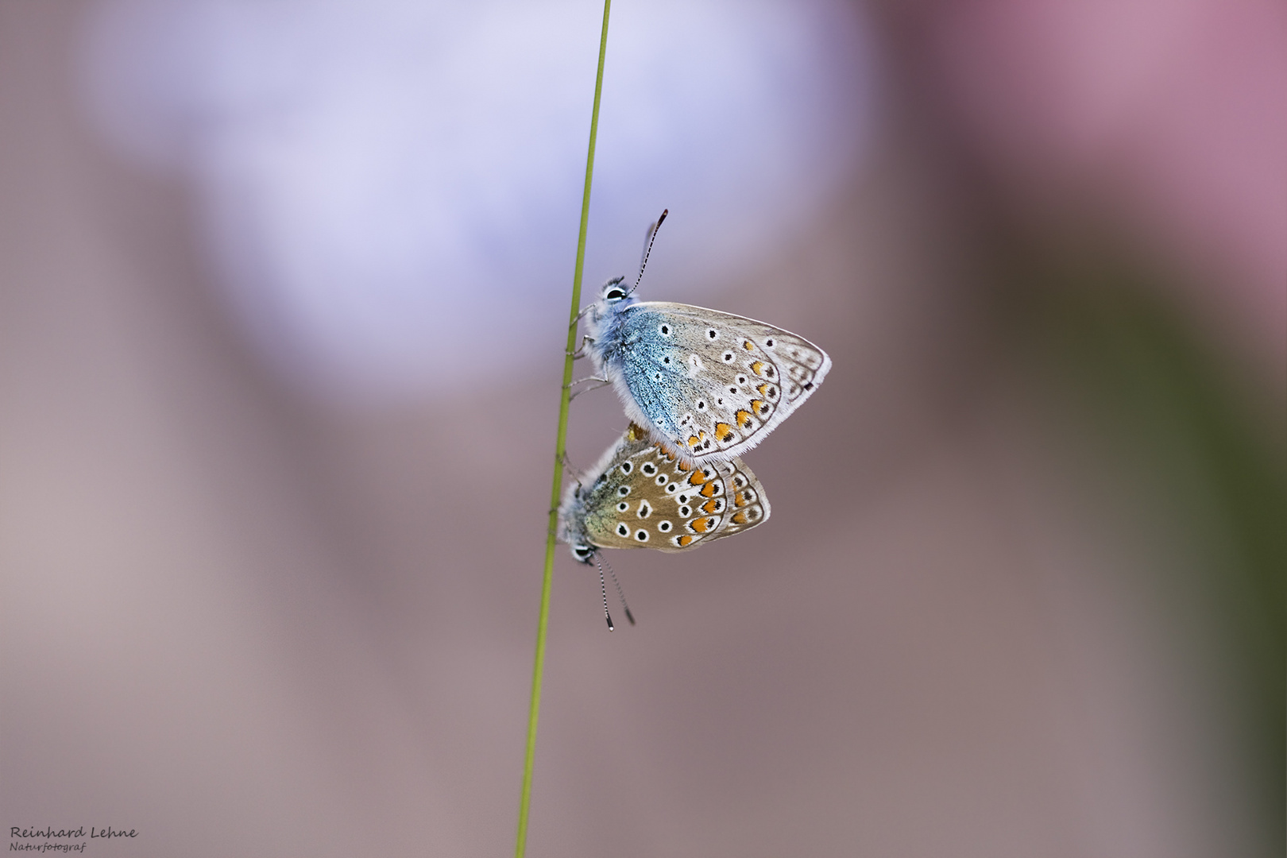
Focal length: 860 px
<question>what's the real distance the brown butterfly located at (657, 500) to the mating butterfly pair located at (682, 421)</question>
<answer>0.6 centimetres</answer>
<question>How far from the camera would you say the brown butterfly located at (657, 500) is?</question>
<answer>6.2 centimetres</answer>
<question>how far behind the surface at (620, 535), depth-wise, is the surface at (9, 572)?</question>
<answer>2.9 centimetres</answer>
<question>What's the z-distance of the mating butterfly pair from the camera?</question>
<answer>6.4 centimetres</answer>
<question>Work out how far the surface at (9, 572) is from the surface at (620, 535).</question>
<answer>7.2 centimetres</answer>
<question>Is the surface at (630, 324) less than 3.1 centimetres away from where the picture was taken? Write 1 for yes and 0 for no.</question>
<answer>0</answer>
